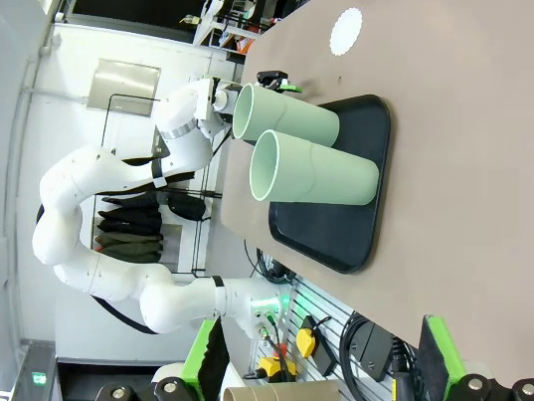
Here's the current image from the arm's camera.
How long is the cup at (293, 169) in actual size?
about 17.0 cm
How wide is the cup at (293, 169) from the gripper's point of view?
about 7.2 cm
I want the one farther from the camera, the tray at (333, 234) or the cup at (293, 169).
the tray
